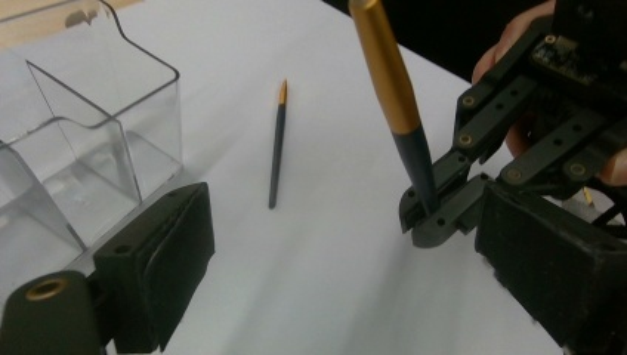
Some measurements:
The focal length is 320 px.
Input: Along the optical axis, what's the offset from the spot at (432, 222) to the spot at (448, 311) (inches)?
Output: Measured from the camera, the spot at (448, 311) sits behind the spot at (432, 222) by 4 inches.
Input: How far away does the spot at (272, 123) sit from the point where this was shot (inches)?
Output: The spot at (272, 123) has a depth from the camera of 12 inches.
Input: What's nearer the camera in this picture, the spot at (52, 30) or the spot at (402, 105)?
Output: Looking at the spot at (52, 30) and the spot at (402, 105), the camera sits closer to the spot at (402, 105).
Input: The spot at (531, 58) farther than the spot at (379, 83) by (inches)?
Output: With the spot at (379, 83) set to zero depth, the spot at (531, 58) sits at 3 inches.
